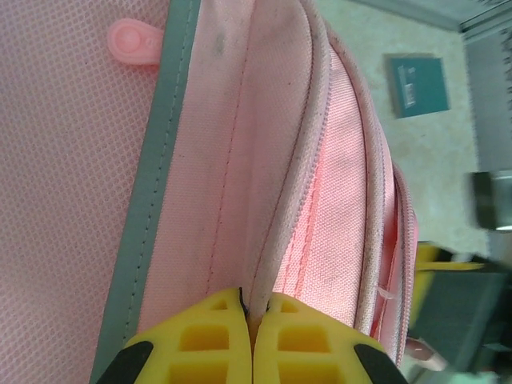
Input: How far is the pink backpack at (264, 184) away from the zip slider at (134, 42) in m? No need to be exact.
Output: 0.06
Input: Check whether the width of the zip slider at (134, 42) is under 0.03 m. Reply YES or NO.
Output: YES
